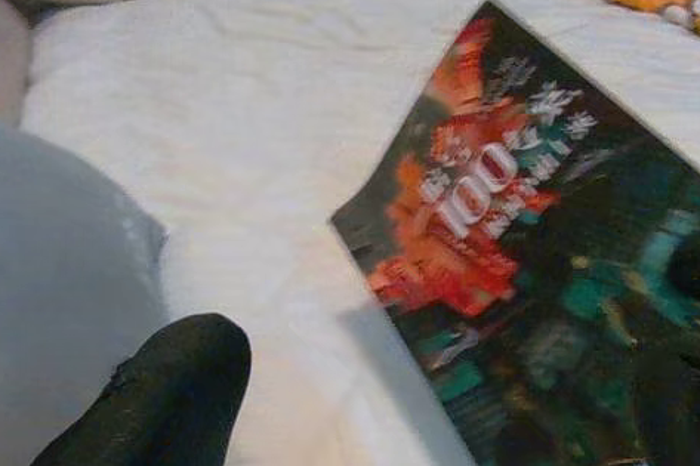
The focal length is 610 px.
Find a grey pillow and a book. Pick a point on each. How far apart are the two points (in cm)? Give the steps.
Grey pillow: pixel (36, 289), depth ≈ 23.7 cm
Book: pixel (517, 225), depth ≈ 25.7 cm
Gap in the image plane ≈ 19.5 cm
Depth gap = 25.7 - 23.7 = 2.0 cm
Total distance = √(gap in the image plane² + depth gap²) = √(19.5² + 2.0²) = 19.6 cm
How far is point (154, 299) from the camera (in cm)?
31.4
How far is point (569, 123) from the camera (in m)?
0.240
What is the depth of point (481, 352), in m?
0.267
